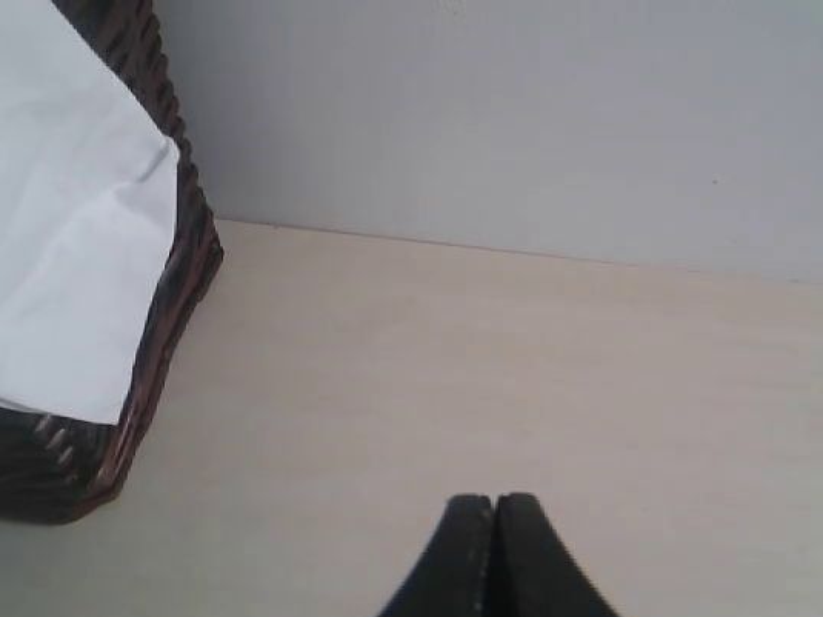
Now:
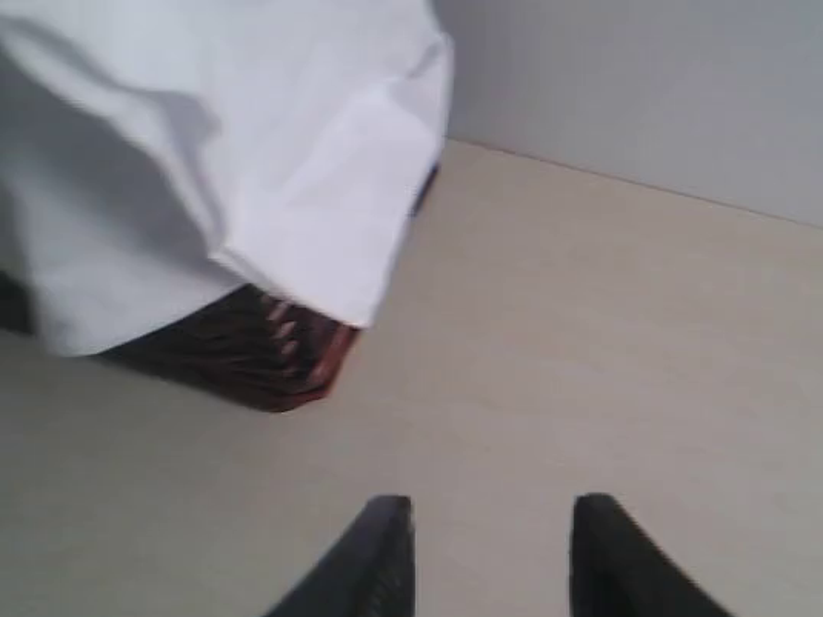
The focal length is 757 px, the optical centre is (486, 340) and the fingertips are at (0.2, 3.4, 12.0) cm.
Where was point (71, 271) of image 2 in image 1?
out of view
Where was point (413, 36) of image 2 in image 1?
[138, 142]
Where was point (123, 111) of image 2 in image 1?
out of view
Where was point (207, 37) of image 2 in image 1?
out of view
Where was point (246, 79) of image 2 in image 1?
out of view
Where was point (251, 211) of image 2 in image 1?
out of view
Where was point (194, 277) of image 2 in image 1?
out of view
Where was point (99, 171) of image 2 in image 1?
out of view
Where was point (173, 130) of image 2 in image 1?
out of view
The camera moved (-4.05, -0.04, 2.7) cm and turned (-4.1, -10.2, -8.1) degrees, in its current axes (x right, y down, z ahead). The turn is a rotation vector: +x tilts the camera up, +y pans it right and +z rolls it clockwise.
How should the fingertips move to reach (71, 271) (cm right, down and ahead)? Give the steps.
Same point in image 1: out of view, so can't triangulate
Depth by eye ≈ 22.6 cm
Right of the camera = (x − centre x) × depth ÷ focal length = (71 − 486) × 22.6 ÷ 757 = -12.4 cm
Down from the camera = (y − centre y) × depth ÷ focal length = (271 − 340) × 22.6 ÷ 757 = -2.1 cm
From the fingertips = (right, down, depth) − fingertips = (-12.4, -2.1, 22.6) − (0.2, 3.4, 12.0) = (-12.6, -5.5, 10.6) cm
Between the fingers? no
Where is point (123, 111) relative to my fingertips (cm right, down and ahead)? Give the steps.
Same point in image 1: out of view, so can't triangulate
Depth by eye ≈ 18.3 cm
Right of the camera = (x − centre x) × depth ÷ focal length = (123 − 486) × 18.3 ÷ 757 = -8.8 cm
Down from the camera = (y − centre y) × depth ÷ focal length = (111 − 340) × 18.3 ÷ 757 = -5.5 cm
From the fingertips = (right, down, depth) − fingertips = (-8.8, -5.5, 18.3) − (0.2, 3.4, 12.0) = (-9.0, -8.9, 6.3) cm
Between the fingers? no
